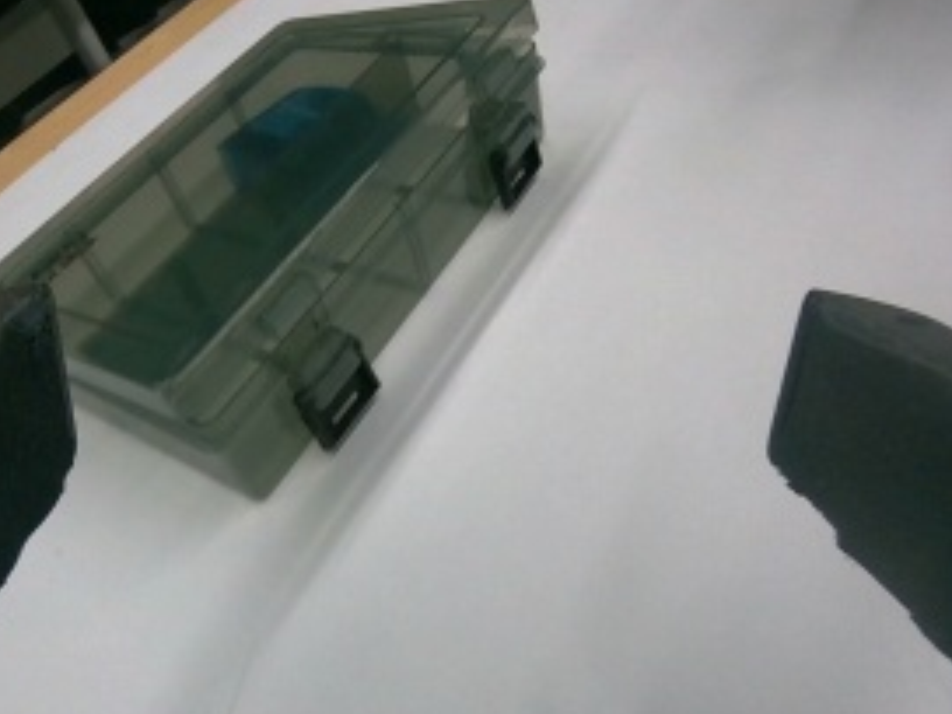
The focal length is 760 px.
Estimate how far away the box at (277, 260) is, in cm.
26.6
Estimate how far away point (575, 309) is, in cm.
24.7
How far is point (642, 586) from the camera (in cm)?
18.1
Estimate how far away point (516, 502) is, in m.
0.206
